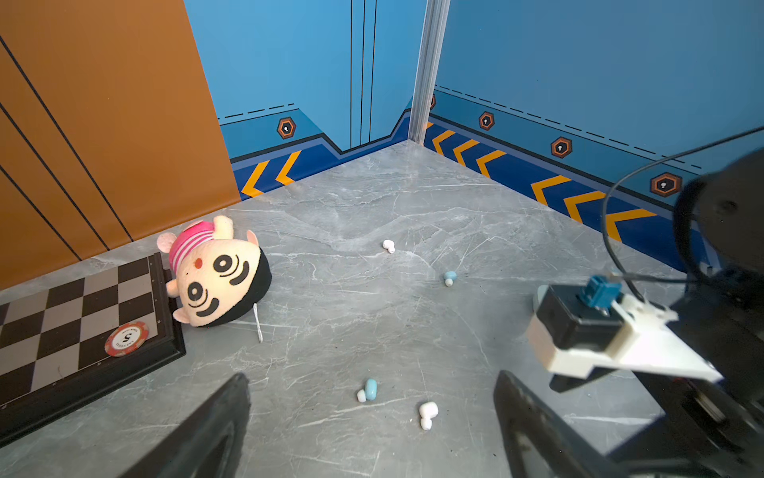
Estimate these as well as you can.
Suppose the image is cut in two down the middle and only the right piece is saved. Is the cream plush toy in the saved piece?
No
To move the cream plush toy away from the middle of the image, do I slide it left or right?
Left
